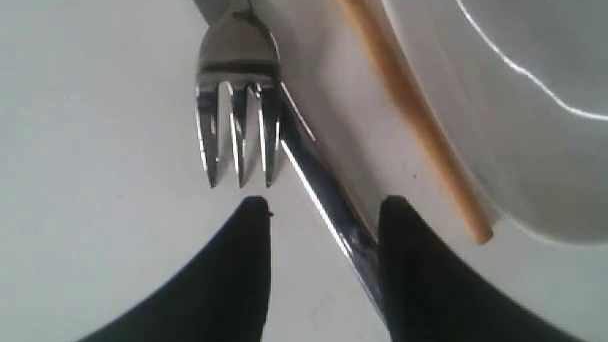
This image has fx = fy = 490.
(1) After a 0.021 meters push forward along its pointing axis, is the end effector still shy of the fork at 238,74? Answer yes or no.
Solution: yes
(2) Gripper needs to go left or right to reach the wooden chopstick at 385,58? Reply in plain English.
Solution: Relative to the gripper, the wooden chopstick at 385,58 is on the right.
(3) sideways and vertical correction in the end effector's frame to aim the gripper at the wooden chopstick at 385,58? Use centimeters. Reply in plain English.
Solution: To center the wooden chopstick at 385,58 on the tool axis, the gripper moves 1.9 centimeters to the right and 3.2 centimeters up.
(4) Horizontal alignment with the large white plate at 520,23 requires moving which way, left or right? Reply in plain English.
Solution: In the photo, the large white plate at 520,23 is found to the right of the gripper.
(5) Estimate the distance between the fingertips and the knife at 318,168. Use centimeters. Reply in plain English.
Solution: The separation between the fingertips and the knife at 318,168 measures 3.1 centimeters.
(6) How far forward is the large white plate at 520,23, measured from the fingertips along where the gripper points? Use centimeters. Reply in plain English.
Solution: Counting only the direction the gripper points, the large white plate at 520,23 is ahead of the jaw tips by 5.1 centimeters.
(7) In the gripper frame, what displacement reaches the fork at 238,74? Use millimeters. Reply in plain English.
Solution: The hand-frame displacement from the fingertips to the fork at 238,74 is 25 millimeters to the left, 29 millimeters up and 34 millimeters forward.
